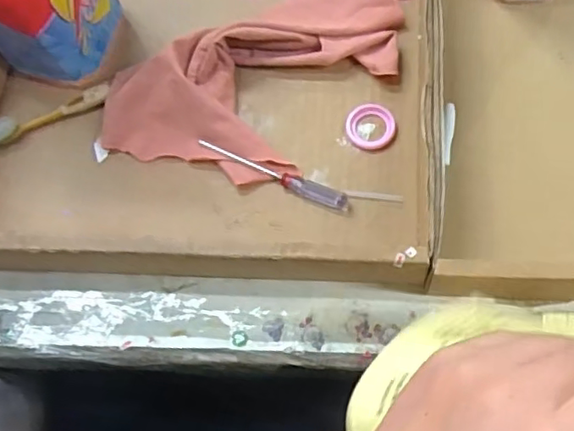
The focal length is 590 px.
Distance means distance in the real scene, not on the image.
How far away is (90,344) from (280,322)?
0.13 m

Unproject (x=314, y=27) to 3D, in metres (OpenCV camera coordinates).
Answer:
(0.024, -0.150, 0.472)

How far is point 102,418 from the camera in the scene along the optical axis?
480mm

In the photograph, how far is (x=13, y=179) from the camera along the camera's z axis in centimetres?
47.0

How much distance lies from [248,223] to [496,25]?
0.850ft

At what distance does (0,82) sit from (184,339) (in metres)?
0.26

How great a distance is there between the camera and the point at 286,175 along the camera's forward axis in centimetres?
43.5

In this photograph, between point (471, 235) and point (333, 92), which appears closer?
point (471, 235)

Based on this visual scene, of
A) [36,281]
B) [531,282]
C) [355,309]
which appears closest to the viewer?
[531,282]

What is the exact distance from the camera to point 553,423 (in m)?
0.16

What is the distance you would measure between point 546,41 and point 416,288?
23.7 cm

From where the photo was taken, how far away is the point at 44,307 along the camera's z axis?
442mm

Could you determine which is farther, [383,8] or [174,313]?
[383,8]

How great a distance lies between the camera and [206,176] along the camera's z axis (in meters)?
0.46

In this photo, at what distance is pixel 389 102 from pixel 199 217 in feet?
0.55

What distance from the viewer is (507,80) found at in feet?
1.48

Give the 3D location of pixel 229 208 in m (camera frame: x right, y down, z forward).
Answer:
(-0.039, -0.005, 0.442)

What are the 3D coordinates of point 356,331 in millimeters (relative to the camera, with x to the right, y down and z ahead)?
(49, 79, 401)

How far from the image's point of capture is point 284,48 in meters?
0.47

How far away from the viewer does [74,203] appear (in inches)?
17.72

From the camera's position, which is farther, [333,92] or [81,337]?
[333,92]

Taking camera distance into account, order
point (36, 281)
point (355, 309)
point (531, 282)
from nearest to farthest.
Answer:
point (531, 282), point (355, 309), point (36, 281)
